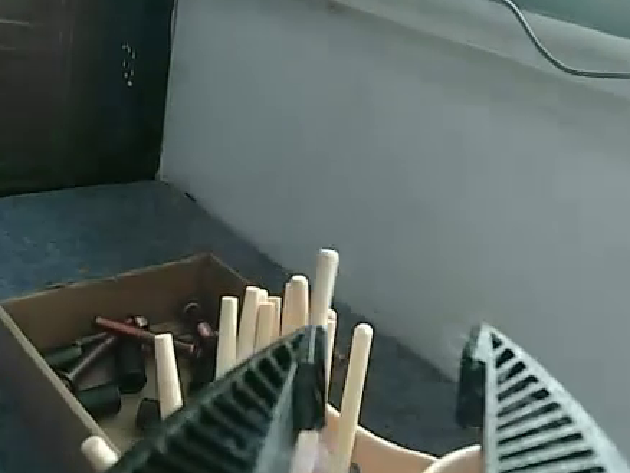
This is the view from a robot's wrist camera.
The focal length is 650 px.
Q: depth of the point at 381,164
[inches] Number only.
A: 20
Q: Which of the point at 13,443 and the point at 452,233 is at the front, depth-wise?
A: point at 13,443
Q: Find the depth of the point at 574,102. [inches] Number only.
A: 15
Q: How distant is the point at 574,102 from the point at 452,233? [inches] Number only.
A: 5
